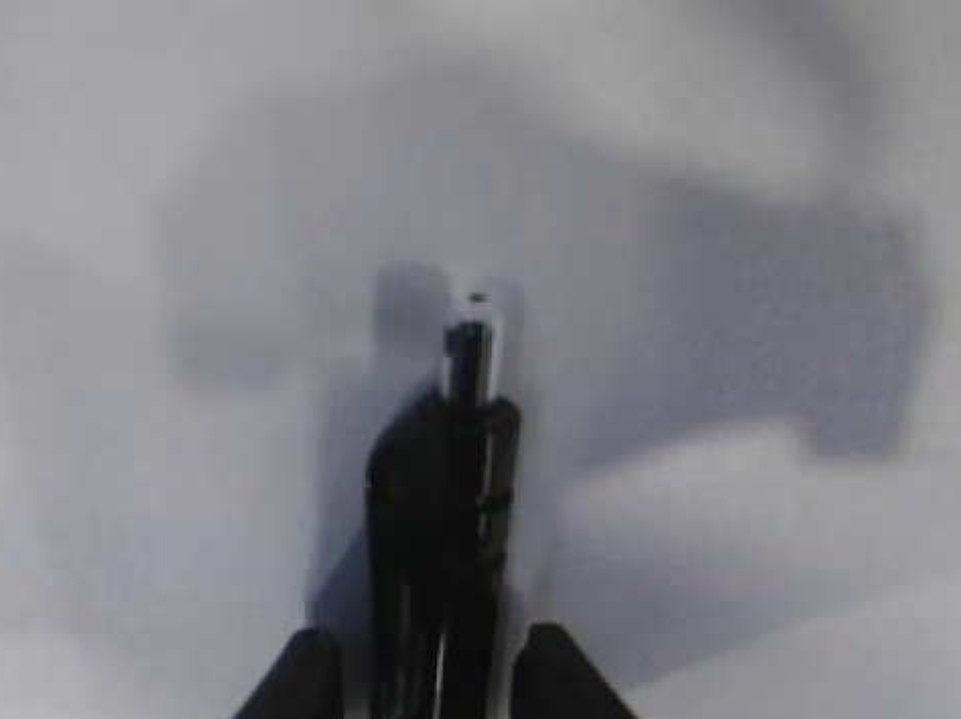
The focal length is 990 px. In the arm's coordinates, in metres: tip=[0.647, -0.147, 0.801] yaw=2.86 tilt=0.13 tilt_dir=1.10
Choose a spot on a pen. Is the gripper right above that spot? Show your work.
Pen: pixel (441, 462)
Going straight down, the gripper lands at: (420, 658)
Gap right in the image ≈ 0.002 m
Gap up in the image ≈ 0.032 m
Image right, in the arm's axes = (cos(yaw), sin(yaw)) = (cos(2.86), sin(2.86)) = (-0.961, 0.278)
Image up, in the arm's axes = (-sin(yaw), cos(yaw)) = (-0.278, -0.961)
Move = gap right × image right + gap up × image up = 0.002 × (-0.961, 0.278) + 0.032 × (-0.278, -0.961) = (-0.011, -0.030) m
Target = tip + move = (0.647, -0.147) + (-0.011, -0.030) = (0.636, -0.177) m
Length of the move = √((-0.011)² + (-0.030)²) = 0.032 m
Lined up (within 0.02 m)? 0.032 ≥ 0.02, so no
